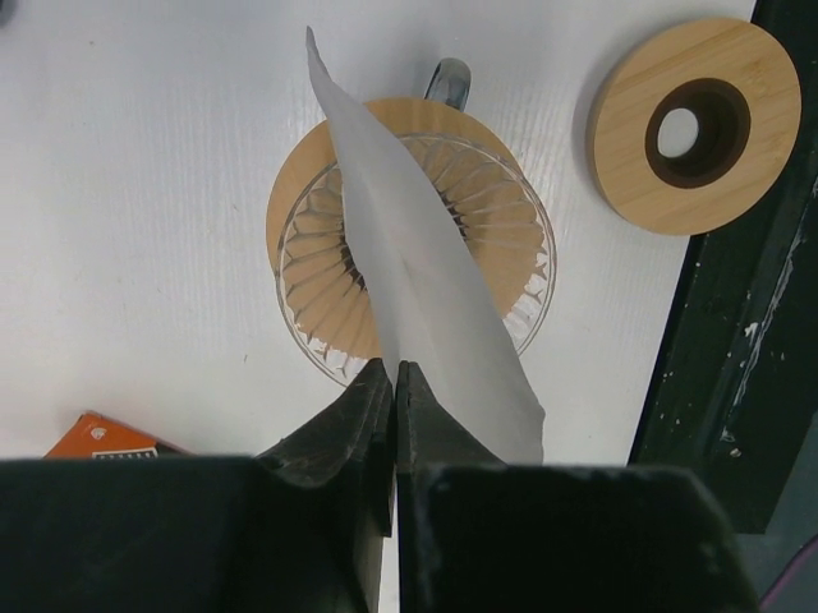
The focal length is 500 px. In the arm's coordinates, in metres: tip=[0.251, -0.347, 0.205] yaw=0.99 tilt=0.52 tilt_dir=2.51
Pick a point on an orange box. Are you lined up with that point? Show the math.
Orange box: at (97, 437)
Spot straight below the gripper: (402, 230)
Offset right in the picture ≈ -0.217 m
Offset up in the picture ≈ -0.143 m
Picture right, in the arm's axes = (cos(yaw), sin(yaw)) = (cos(0.99), sin(0.99)) = (0.549, 0.836)
Picture up, in the arm's axes = (-sin(yaw), cos(yaw)) = (-0.836, 0.549)
Move = offset right × picture right + offset up × picture up = -0.217 × (0.549, 0.836) + (-0.143) × (-0.836, 0.549) = (0.000, -0.260) m
Goal = tip + move = (0.251, -0.347) + (0.000, -0.260) = (0.251, -0.607) m
Length of the move = √(0.000² + (-0.260)²) = 0.260 m
Lined up (within 0.02 m)? 0.260 ≥ 0.02, so no
